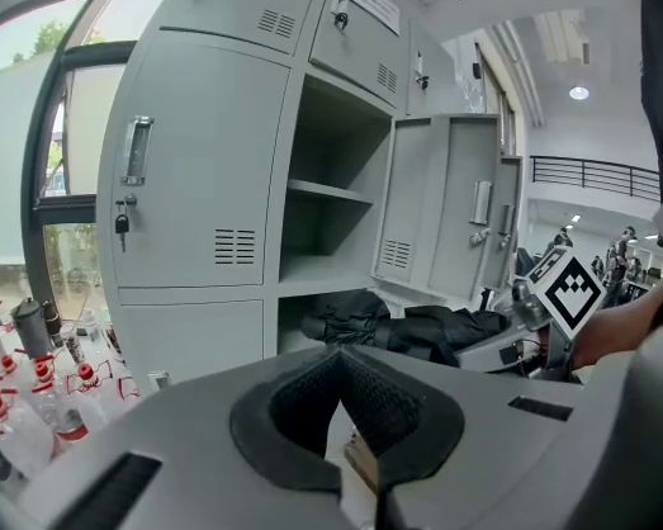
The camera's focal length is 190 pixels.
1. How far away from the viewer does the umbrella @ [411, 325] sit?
About 0.218m.
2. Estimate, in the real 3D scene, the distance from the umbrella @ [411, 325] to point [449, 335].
About 0.046m.
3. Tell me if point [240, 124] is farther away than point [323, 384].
Yes.
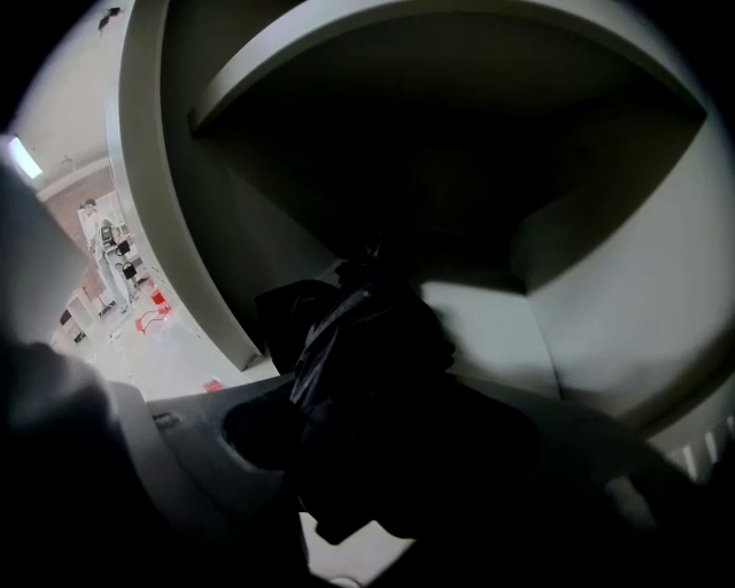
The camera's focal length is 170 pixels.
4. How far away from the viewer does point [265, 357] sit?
About 0.142m.
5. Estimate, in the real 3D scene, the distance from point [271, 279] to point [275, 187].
About 0.103m.
